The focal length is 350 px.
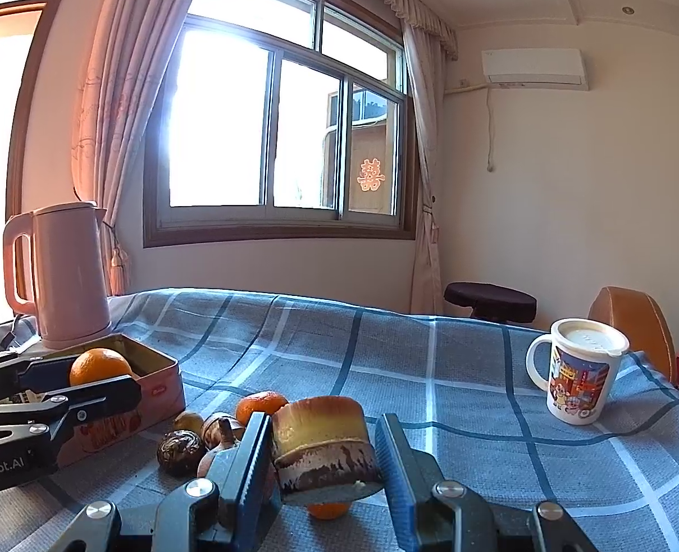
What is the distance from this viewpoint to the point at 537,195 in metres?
2.08

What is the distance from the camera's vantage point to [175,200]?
131.2 centimetres

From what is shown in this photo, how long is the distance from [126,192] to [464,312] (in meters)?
2.09

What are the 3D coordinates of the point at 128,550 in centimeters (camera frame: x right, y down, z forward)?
(-4.8, 6.0, 4.9)

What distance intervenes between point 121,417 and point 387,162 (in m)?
2.38

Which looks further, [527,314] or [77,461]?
[527,314]

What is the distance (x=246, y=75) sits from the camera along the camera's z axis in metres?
1.45

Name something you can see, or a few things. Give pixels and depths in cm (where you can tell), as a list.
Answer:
- small orange fruit (327, 509)
- small brown-and-yellow ceramic cup (323, 443): 9.0 cm
- lidded white cartoon mug (579, 375): 28.3 cm
- pink kettle (62, 277): 41.1 cm

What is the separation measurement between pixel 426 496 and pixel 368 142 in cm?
235.2

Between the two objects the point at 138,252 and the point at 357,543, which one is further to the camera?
the point at 138,252

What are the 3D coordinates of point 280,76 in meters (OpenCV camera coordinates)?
(-0.280, -1.039, 1.546)

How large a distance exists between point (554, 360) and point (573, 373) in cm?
3.2

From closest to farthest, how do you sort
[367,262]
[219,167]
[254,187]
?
[219,167]
[254,187]
[367,262]

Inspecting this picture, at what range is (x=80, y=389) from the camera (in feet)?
0.39

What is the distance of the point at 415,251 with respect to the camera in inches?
98.27

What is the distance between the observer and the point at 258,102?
5.023 feet

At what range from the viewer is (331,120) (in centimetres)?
191.1

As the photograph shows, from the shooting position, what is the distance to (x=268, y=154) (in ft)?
5.19
